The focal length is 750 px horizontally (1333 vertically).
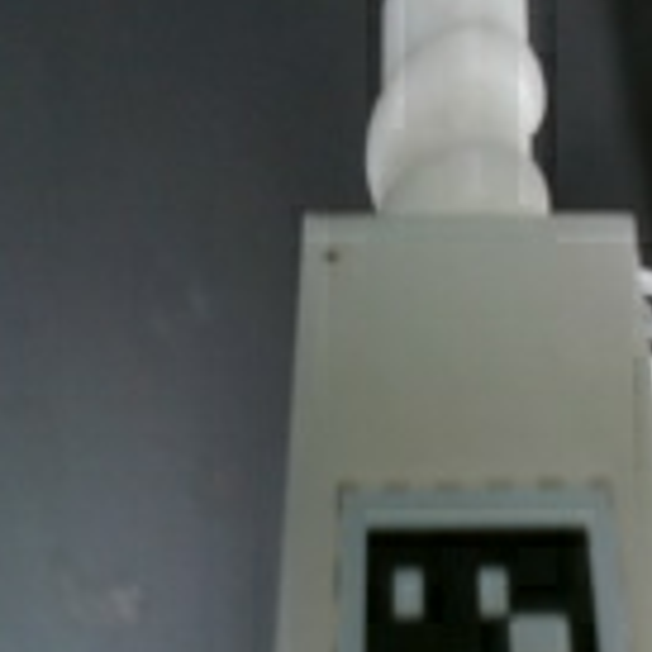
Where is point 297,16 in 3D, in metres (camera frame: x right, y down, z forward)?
(-0.006, -0.037, 0.162)

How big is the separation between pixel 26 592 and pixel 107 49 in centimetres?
8.4

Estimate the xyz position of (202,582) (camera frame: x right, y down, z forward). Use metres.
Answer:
(-0.032, 0.037, 0.197)

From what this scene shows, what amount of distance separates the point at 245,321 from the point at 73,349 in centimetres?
4.0

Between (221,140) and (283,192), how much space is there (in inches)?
0.58

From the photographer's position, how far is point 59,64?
0.169 metres

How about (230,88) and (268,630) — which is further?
(268,630)

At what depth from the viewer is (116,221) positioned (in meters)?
0.176

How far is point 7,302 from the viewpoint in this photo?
183 millimetres

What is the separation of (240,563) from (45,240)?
0.063 meters

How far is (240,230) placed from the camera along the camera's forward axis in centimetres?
17.4

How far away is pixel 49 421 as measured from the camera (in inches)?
7.44

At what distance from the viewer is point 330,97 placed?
0.544 ft

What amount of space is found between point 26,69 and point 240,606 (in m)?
0.087

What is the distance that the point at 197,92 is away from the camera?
0.168 m

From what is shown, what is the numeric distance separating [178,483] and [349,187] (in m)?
0.061

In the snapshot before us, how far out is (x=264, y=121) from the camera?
0.168 m

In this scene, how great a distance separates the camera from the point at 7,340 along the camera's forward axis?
185 mm

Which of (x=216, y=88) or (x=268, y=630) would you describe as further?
(x=268, y=630)

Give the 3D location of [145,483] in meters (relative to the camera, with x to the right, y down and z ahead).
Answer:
(-0.044, 0.022, 0.191)

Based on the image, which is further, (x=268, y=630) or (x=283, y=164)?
(x=268, y=630)
